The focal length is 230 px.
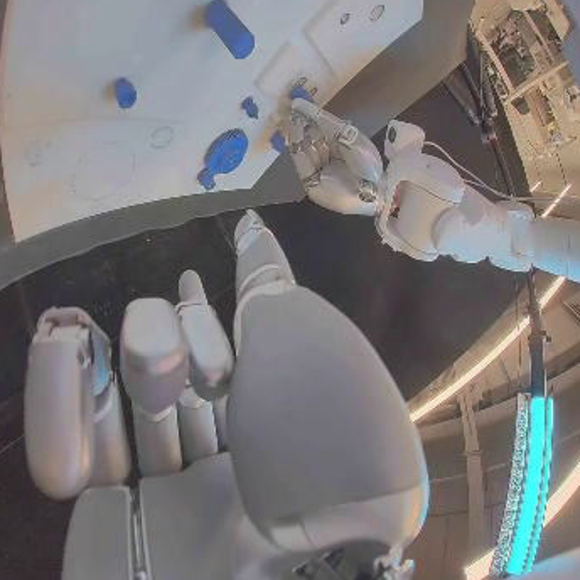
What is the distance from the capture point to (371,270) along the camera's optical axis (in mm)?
1014

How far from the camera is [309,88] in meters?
0.262

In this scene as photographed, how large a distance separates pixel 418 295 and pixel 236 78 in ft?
3.600

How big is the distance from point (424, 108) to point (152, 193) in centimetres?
82.4

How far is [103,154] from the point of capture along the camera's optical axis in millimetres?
144

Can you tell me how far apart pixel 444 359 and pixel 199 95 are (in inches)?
54.60

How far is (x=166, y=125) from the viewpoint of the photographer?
0.580 ft

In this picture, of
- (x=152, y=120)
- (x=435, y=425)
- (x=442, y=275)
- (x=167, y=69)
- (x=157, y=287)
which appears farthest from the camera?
(x=435, y=425)

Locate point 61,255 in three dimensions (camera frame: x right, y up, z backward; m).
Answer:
(-0.268, 0.041, -0.182)

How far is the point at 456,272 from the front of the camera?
3.263 ft

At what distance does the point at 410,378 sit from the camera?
1.121m

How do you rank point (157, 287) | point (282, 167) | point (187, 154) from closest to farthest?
point (187, 154), point (282, 167), point (157, 287)

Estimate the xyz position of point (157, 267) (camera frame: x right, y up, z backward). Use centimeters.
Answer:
(-46.2, 7.2, -71.3)

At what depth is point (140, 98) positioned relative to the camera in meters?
0.123

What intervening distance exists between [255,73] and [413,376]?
128.7 cm

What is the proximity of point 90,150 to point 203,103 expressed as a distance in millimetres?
112

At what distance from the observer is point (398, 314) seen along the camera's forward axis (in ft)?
3.463

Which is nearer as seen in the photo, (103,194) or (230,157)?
(103,194)

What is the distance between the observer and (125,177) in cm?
18.7

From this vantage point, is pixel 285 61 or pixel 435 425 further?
pixel 435 425

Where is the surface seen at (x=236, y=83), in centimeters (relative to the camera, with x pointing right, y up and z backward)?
(-4.8, 17.0, -19.5)

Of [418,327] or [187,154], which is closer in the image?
[187,154]

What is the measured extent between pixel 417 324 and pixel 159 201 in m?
1.162
